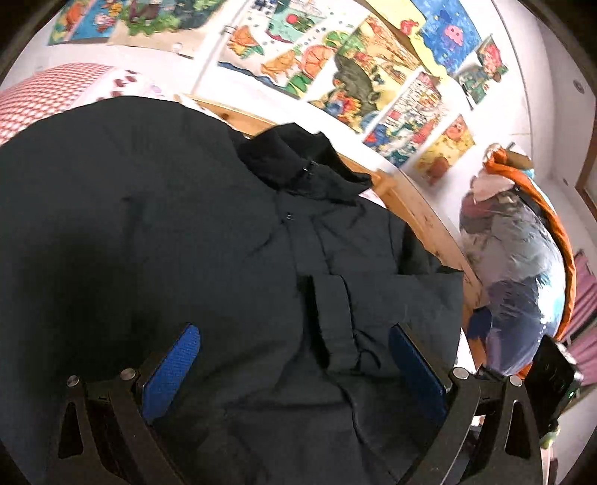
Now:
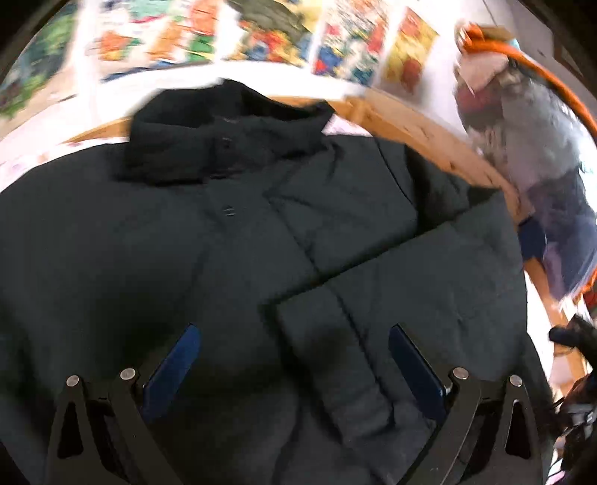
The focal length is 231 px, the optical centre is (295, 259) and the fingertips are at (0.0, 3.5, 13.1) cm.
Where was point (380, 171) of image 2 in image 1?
[384, 233]
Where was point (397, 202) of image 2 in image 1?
[387, 256]
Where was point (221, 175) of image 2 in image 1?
[292, 191]
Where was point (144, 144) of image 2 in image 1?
[271, 149]
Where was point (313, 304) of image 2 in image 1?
[332, 282]
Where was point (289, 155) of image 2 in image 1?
[333, 200]
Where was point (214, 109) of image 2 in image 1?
[309, 149]
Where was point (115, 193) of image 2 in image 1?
[234, 166]
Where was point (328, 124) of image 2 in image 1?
[364, 191]
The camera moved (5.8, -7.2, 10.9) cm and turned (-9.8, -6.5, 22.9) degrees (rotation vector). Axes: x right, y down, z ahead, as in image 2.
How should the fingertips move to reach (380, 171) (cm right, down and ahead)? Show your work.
Same point in image 1: (384, 233)
Lens distortion: too large to triangulate
Depth ≈ 26.6 cm
Right of the camera ≈ 10.9 cm
Down from the camera ≈ -11.2 cm
Offset = (right, down, depth) − fingertips = (10.9, -11.2, 26.6) − (0.0, 3.5, 13.1) = (10.9, -14.7, 13.5) cm
Would the fingertips close on that exact spot? no
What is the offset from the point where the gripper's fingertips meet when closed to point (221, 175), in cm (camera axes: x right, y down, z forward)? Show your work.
Same point in image 1: (292, 191)
Lens distortion: too large to triangulate
Depth ≈ 21.7 cm
Right of the camera ≈ -7.6 cm
Down from the camera ≈ -8.6 cm
Offset = (right, down, depth) − fingertips = (-7.6, -8.6, 21.7) − (0.0, 3.5, 13.1) = (-7.6, -12.1, 8.6) cm
Would the fingertips close on that exact spot? no
